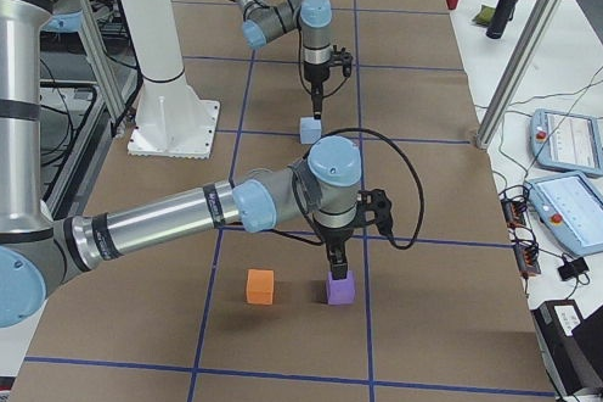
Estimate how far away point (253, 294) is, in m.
1.089
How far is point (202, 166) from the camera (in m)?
1.383
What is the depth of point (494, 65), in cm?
186.0
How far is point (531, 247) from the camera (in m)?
1.267
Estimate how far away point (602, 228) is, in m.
1.350
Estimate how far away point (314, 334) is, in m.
1.065
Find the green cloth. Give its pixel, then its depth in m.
(486, 12), 2.033 m
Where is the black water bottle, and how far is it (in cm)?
(501, 16), 192.8 cm
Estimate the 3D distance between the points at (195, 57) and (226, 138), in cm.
46.1
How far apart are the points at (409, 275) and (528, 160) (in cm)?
73.5
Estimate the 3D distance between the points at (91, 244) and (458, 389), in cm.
81.7
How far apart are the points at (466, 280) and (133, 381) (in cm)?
84.7
